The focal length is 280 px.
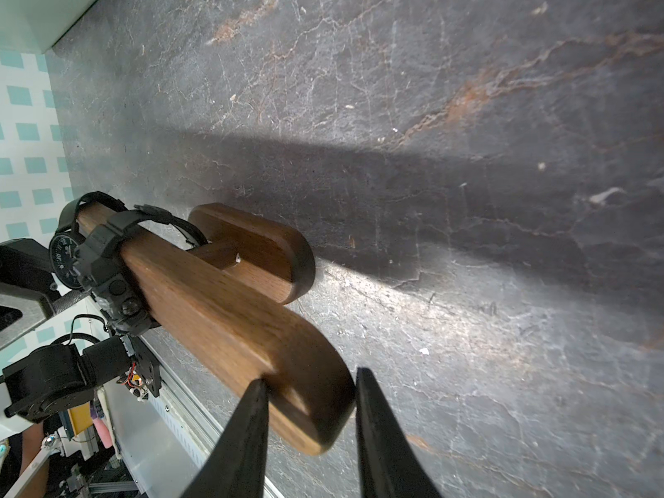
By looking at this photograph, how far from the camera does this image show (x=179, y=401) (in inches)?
15.67

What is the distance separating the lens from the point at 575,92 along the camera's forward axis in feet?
0.34

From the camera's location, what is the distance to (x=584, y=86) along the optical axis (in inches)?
3.98

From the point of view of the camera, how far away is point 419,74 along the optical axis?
12.6 cm

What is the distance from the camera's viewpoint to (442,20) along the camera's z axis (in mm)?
117

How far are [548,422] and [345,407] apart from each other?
10.1 cm

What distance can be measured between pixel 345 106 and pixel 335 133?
0.046 feet

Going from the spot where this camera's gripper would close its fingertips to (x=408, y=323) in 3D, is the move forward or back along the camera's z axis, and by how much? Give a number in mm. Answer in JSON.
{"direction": "forward", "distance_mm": 61}

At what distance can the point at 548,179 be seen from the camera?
0.11 metres

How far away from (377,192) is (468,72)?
0.06 m

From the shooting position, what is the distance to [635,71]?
9.5 centimetres

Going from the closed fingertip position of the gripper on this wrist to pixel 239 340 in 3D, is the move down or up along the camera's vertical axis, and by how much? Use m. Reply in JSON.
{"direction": "up", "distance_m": 0.019}

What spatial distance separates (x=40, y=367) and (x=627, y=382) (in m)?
0.57

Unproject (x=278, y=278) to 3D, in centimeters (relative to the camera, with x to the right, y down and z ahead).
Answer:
(-3.6, 1.8, 18.2)

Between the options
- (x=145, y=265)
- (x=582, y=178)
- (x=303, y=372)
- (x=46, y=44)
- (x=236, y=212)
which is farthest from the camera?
(x=46, y=44)

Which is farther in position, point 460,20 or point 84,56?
point 84,56

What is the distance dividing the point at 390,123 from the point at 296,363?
11.1cm

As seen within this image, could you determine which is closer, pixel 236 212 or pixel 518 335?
pixel 518 335

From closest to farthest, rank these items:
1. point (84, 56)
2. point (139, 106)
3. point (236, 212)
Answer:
point (236, 212), point (139, 106), point (84, 56)

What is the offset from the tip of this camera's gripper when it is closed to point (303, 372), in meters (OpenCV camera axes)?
(0.000, -0.013, -0.010)

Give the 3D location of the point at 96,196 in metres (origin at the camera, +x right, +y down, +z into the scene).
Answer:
(-0.173, -0.036, 0.187)

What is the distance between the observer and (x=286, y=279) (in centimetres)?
17.8

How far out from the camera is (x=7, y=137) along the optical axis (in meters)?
0.47

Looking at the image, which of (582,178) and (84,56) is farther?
(84,56)

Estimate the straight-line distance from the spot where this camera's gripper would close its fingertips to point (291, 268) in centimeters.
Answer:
8.8

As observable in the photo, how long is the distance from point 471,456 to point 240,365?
0.13 m

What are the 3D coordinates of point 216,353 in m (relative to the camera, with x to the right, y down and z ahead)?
(-0.048, 0.040, 0.111)
